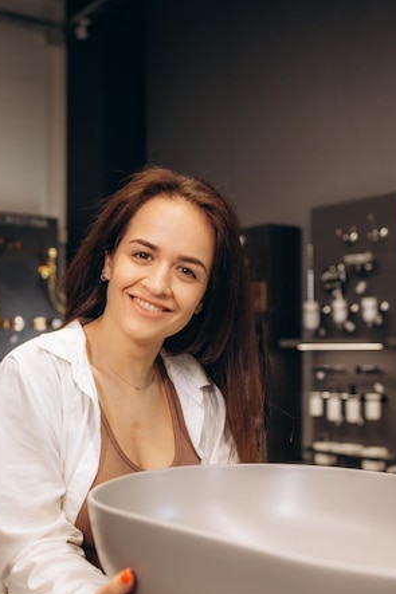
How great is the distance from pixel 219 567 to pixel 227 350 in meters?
0.99

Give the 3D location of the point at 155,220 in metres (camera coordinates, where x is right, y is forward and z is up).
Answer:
(-0.08, 1.47, 0.14)

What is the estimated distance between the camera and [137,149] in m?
6.75

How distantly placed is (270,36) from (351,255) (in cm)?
183

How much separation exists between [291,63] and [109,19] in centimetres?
190

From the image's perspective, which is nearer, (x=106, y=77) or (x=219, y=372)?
(x=219, y=372)

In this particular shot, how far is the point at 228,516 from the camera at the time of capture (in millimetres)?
1146

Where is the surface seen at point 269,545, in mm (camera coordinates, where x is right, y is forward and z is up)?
(99, 1130, -345)

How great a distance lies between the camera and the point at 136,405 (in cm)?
153

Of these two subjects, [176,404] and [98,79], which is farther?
[98,79]

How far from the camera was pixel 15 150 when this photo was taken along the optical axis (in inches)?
274

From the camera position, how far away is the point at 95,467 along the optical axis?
4.31 ft

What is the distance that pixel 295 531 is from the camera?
1117mm

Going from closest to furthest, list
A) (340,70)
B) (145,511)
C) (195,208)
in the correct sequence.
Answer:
(145,511)
(195,208)
(340,70)

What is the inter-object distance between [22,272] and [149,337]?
16.9ft

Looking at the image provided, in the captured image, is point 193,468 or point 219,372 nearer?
point 193,468

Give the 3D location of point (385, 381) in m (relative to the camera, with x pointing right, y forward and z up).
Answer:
(1.07, 4.68, -0.48)

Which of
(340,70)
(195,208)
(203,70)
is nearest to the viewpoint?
(195,208)

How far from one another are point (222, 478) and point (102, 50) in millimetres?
5991

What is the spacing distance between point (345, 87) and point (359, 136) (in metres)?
0.34

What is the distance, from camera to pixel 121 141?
21.8 feet

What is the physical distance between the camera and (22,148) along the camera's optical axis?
7001mm

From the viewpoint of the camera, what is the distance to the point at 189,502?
1132 millimetres
